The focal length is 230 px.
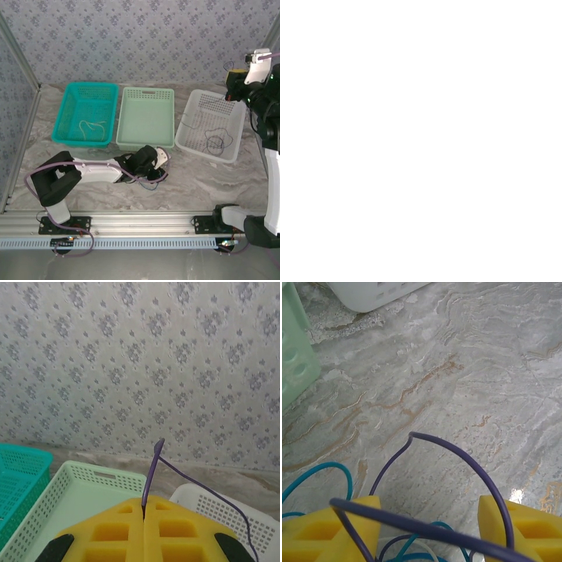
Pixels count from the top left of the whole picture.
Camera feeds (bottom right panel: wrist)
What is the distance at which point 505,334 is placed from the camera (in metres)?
0.187

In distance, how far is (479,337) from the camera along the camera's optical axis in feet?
0.600

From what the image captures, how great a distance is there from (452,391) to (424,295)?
0.298 feet

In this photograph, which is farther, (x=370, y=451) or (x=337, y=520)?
(x=370, y=451)

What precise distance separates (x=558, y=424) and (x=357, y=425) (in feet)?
0.469

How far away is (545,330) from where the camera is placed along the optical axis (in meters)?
0.193

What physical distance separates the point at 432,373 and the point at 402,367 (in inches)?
0.87

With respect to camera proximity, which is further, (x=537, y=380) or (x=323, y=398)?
(x=537, y=380)

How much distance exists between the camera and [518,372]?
0.578 ft

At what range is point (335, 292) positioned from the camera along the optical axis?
0.156m

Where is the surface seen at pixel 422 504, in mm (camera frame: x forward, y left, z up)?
(138, -1, -50)

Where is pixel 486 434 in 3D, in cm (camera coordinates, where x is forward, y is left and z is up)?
(15.7, -4.4, -0.8)

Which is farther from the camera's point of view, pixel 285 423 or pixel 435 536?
pixel 285 423

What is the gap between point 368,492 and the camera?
0.449 ft

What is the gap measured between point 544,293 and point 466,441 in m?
0.165

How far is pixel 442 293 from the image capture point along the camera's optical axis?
0.635 ft

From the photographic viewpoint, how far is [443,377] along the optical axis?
16.7cm
